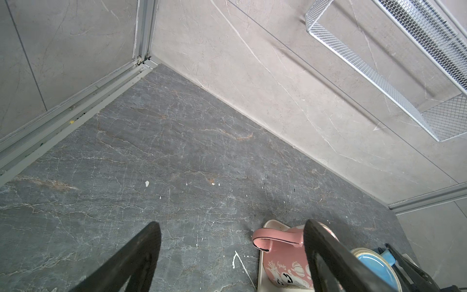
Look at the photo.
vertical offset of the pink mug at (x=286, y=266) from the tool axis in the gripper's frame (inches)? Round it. Go 8 inches down.
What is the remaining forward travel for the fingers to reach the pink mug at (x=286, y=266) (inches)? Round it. Around 4 inches to go.
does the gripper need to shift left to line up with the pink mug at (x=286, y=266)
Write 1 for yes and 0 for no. 0
